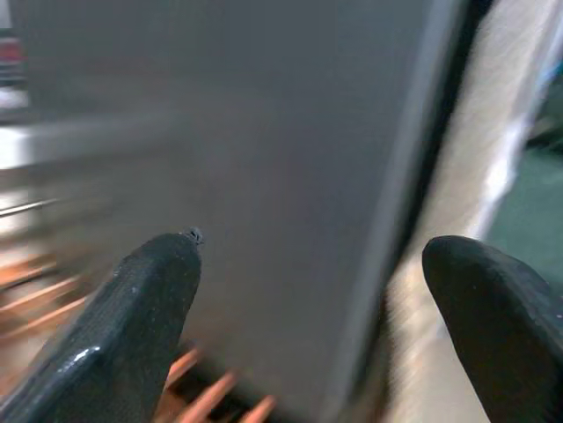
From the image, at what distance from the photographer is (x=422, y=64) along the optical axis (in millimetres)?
185

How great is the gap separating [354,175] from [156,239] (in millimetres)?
149

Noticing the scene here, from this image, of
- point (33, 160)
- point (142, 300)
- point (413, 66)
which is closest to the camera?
point (142, 300)

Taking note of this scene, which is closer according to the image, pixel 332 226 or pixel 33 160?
pixel 332 226

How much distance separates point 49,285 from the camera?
448 mm

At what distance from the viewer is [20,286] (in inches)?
18.27

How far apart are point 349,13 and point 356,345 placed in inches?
8.33

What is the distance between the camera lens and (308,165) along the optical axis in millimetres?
229

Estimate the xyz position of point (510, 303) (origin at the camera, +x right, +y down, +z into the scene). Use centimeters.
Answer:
(4.2, 1.7, 6.5)

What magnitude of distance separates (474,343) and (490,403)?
11 millimetres

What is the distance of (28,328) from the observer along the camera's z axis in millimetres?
406

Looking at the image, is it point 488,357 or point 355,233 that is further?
point 355,233

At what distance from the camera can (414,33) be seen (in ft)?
0.593

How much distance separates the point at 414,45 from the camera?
0.599ft

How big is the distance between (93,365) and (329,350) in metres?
0.236

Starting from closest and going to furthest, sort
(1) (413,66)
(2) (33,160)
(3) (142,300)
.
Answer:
(3) (142,300)
(1) (413,66)
(2) (33,160)

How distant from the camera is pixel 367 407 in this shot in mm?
259

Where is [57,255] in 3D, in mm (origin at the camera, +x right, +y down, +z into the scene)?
(-269, 49, 422)

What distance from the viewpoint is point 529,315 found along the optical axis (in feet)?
0.201

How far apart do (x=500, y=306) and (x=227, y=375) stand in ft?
1.027

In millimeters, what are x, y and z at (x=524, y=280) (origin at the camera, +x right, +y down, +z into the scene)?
(46, 13, 68)

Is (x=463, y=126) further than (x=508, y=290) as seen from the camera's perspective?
Yes

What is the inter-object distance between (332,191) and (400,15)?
10.3 centimetres
